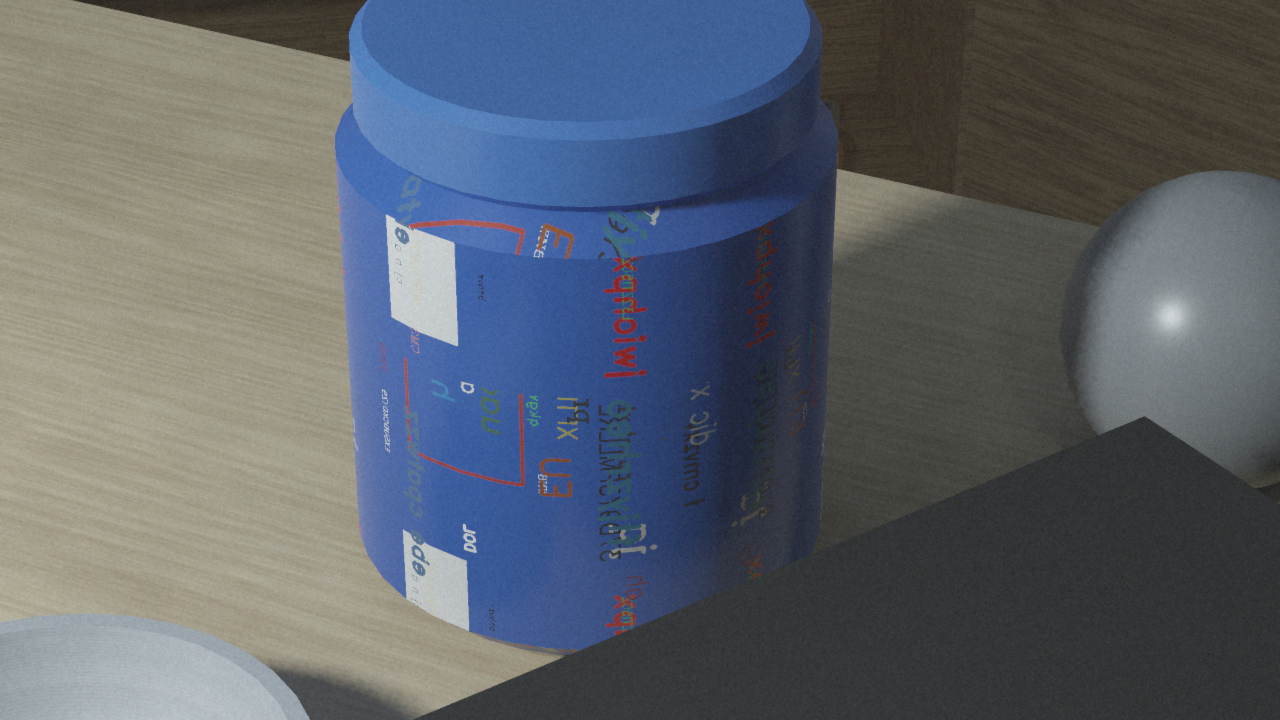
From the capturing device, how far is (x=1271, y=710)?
37.5 cm

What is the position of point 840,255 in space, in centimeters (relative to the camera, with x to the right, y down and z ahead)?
(4.2, -2.2, 56.0)

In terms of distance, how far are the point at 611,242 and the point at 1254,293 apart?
0.119 meters

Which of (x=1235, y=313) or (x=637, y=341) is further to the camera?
(x=1235, y=313)

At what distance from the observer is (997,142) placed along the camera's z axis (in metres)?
2.203

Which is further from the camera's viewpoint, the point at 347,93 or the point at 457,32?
the point at 347,93

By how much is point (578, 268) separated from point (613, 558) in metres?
0.054

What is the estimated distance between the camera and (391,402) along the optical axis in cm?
43.1

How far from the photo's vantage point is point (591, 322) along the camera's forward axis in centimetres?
40.6

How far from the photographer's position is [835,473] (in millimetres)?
492

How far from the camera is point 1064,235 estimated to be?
0.567m

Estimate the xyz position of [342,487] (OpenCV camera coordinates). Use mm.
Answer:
(-54, 23, 488)

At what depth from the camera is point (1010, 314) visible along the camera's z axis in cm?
54.0

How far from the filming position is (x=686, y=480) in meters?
0.425

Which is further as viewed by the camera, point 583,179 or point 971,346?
point 971,346

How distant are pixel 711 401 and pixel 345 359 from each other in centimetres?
12.6

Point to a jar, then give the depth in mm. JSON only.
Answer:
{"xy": [585, 304], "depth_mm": 404}

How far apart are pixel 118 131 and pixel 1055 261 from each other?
0.691ft
